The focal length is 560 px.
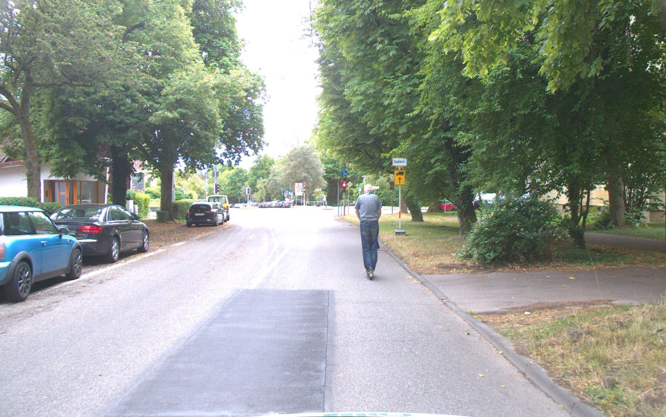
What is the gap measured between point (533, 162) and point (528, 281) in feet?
13.1

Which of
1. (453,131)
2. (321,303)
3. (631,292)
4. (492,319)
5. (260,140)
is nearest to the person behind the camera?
(492,319)

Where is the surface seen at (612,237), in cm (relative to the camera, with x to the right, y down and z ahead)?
(922, 105, 1886)

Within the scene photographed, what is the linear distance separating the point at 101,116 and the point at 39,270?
51.7 feet

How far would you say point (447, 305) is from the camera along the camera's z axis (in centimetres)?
869

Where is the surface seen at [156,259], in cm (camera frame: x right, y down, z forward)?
(-491, 140, 1512)

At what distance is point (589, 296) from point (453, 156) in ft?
31.5

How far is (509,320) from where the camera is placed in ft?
25.4

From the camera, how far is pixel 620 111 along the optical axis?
12862 millimetres

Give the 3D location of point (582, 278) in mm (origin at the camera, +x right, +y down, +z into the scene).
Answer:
(4679, 1333, 10756)

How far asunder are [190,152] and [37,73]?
10.6 m

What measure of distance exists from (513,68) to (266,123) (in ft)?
75.0

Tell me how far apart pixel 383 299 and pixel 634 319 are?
12.6 ft

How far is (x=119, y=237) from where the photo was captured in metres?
14.4

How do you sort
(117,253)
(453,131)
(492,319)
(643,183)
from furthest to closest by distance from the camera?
1. (643,183)
2. (453,131)
3. (117,253)
4. (492,319)

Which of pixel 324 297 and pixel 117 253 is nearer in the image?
pixel 324 297

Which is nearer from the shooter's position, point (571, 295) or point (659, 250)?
point (571, 295)

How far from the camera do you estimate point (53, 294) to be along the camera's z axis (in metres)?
9.36

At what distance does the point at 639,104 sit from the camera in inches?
594

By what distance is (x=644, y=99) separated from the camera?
48.4ft

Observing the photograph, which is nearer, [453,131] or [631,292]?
[631,292]

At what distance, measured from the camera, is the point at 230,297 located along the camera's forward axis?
914 centimetres

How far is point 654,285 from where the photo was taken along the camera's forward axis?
9.76m
